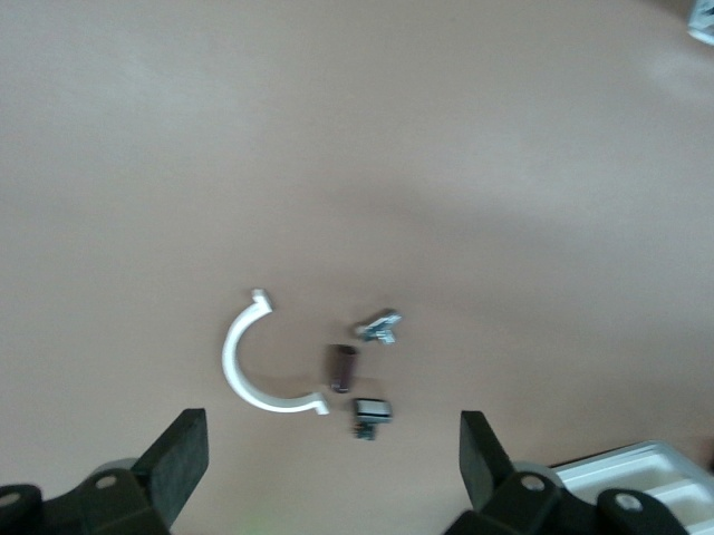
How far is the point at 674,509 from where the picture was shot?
2.189ft

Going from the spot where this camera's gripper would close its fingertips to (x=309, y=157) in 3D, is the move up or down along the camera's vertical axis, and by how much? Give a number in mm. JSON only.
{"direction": "up", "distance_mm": 203}

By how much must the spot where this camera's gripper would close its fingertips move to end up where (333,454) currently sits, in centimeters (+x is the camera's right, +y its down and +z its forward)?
(-3.1, 21.5, 49.2)

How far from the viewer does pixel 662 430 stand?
748 mm

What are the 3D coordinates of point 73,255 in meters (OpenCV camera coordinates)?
(-0.349, -0.020, 0.520)

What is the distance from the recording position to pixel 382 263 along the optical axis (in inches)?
22.93

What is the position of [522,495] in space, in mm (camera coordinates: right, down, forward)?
(38, 52, 100)

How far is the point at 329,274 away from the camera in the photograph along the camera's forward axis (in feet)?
1.889

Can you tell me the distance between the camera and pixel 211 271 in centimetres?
55.1

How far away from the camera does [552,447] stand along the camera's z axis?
28.35 inches

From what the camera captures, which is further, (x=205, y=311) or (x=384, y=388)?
(x=384, y=388)

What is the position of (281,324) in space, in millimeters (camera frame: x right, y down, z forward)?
(-107, 71, 586)

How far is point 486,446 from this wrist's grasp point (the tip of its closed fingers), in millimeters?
63

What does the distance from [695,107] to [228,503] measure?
0.879 metres

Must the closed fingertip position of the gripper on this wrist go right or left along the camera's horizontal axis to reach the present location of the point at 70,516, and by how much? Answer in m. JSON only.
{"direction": "left", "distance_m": 0.058}

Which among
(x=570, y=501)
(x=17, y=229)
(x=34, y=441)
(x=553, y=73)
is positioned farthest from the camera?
(x=34, y=441)

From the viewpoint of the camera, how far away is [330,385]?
621mm

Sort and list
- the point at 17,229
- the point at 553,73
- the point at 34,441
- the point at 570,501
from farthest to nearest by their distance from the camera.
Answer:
1. the point at 34,441
2. the point at 553,73
3. the point at 17,229
4. the point at 570,501

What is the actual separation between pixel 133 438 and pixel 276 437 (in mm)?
197

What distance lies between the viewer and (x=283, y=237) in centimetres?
55.3

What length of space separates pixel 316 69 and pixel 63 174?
31.6 centimetres

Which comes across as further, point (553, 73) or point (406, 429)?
point (406, 429)

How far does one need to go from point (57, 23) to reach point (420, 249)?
18.89 inches

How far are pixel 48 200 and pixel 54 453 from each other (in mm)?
349

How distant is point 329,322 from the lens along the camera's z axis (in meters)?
0.595

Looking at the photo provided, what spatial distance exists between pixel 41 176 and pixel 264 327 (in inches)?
12.33
